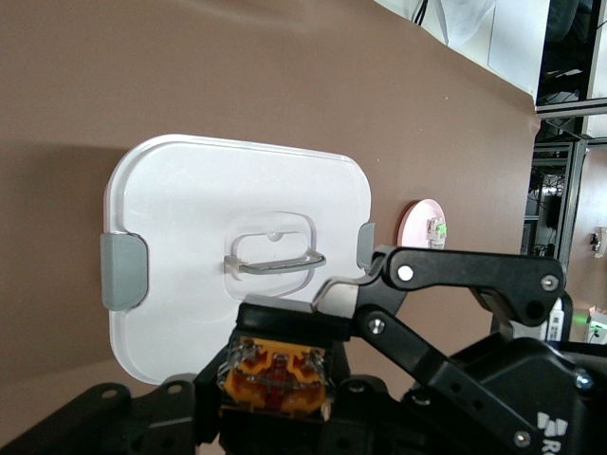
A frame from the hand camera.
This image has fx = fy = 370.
Operator: In this image, which is closer: the surface at x=116, y=137 or the switch seen at x=276, y=368?
Robot: The switch seen at x=276, y=368
Operator: How far away from the viewer does the surface at x=331, y=378 sit?
Robot: 12.4 centimeters
Operator: Say the depth of the surface at x=11, y=292.
Robot: 38.2 centimeters
Operator: I'm trying to figure out if the surface at x=445, y=84 or the surface at x=495, y=107 is closer to the camera. Which?
Robot: The surface at x=445, y=84
Operator: How far are the surface at x=11, y=292 and the switch seen at x=276, y=368 from each other?
Robot: 40.1 centimeters
Operator: The surface at x=501, y=215 is how far from the camera?
Robot: 116.8 centimeters
Operator: How far is the surface at x=359, y=99 from where the picture was taken?
Robot: 68.4 centimeters
